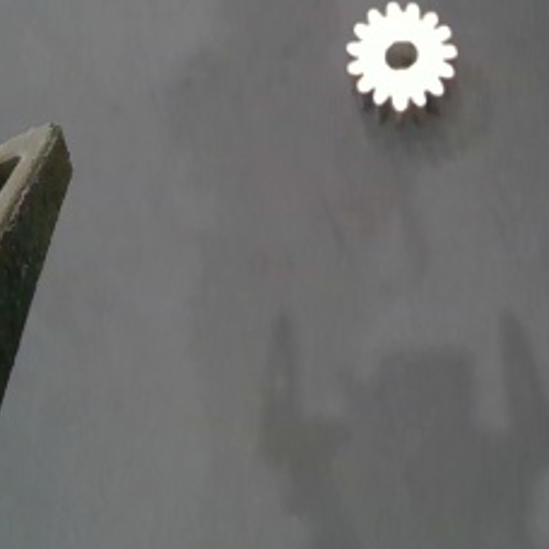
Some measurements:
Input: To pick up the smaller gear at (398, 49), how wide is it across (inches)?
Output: My estimate is 1.9 in.
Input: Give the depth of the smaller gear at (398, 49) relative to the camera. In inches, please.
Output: Its depth is about 14.7 in.
